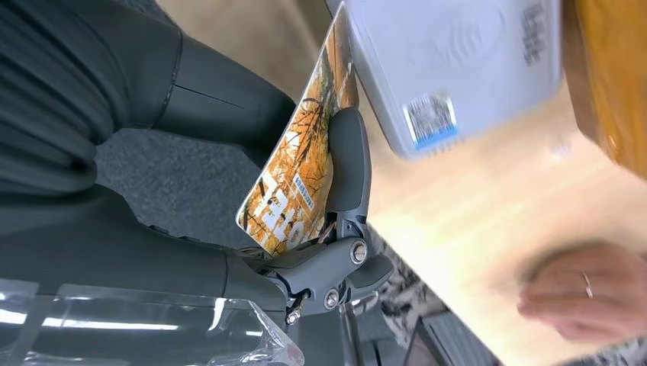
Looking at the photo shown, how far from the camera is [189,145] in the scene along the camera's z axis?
86.2 cm

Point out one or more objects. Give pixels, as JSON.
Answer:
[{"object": "white card reader", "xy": [458, 62]}]
